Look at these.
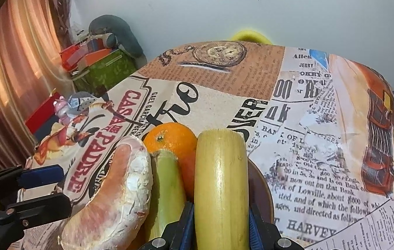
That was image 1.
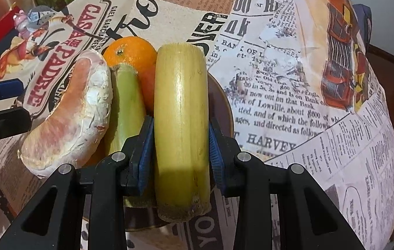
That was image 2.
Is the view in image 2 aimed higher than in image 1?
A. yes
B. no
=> B
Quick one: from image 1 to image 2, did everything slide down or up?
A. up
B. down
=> A
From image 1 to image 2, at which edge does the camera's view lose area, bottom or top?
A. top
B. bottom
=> A
